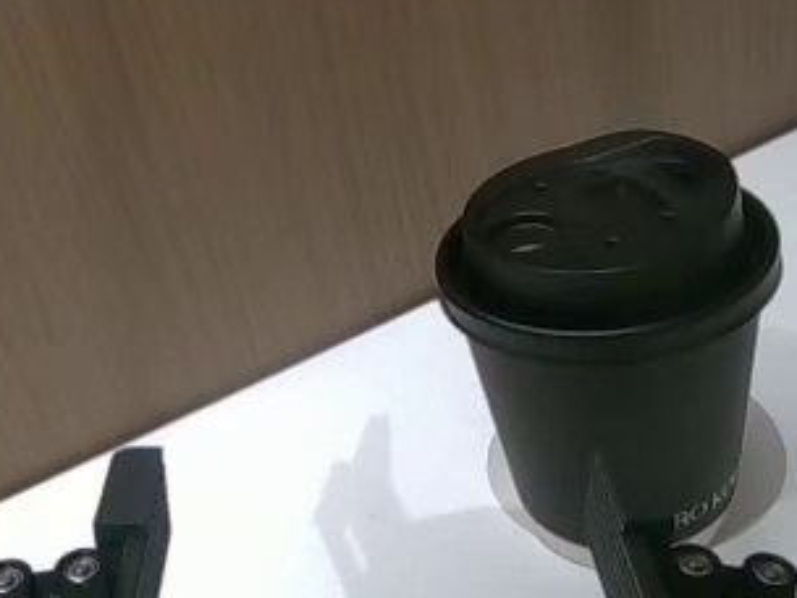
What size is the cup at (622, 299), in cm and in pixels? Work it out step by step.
Actual span ≈ 11.3 cm
Endpoints: (563, 150), (712, 522)
Span in the image = sqrt((712 - 563)^2 + (522 - 150)^2) = 401 px
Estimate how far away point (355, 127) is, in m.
0.41
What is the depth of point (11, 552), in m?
0.37
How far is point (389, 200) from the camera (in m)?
0.43
